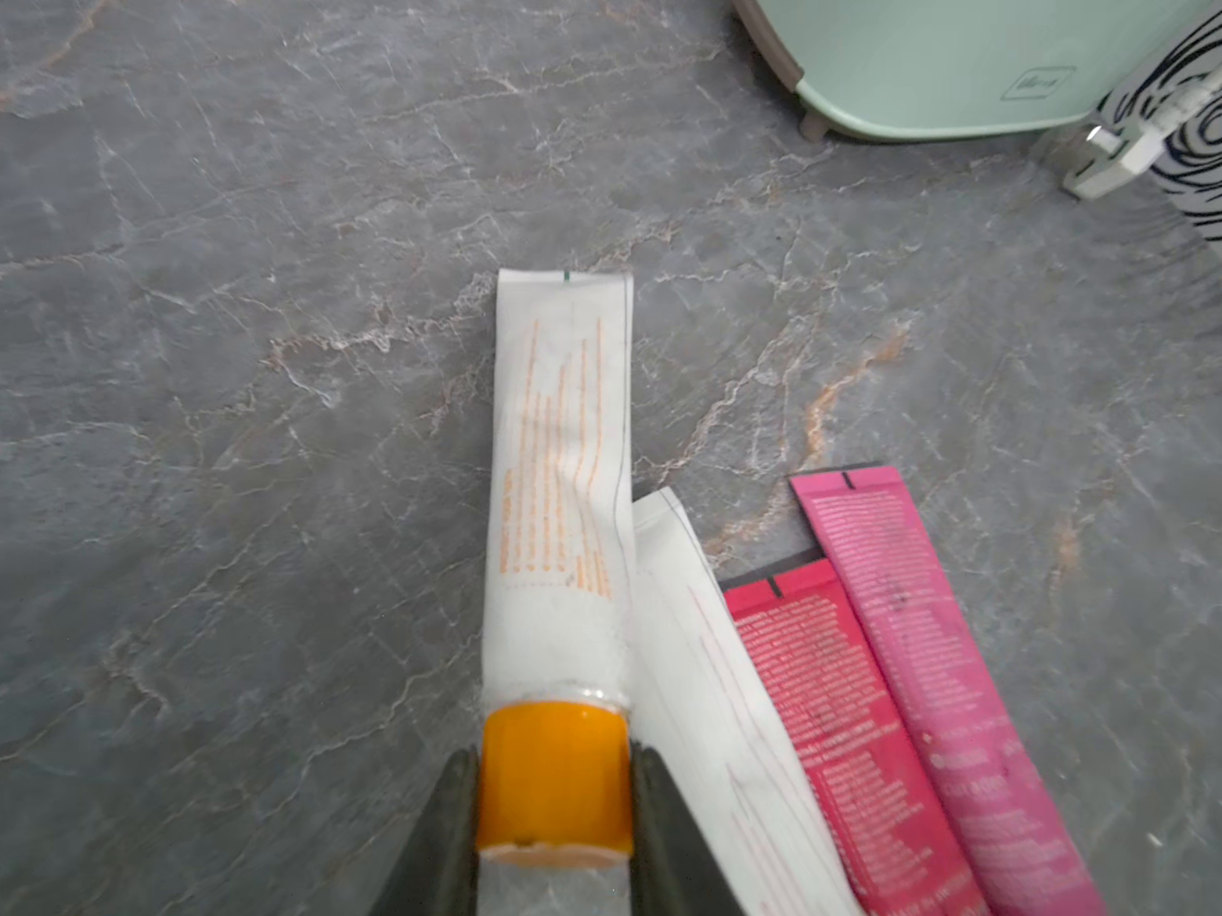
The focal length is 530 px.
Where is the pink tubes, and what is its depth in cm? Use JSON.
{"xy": [942, 733], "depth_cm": 15.1}
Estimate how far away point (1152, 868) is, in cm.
17.2
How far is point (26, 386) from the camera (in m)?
0.147
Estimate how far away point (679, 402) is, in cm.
19.4
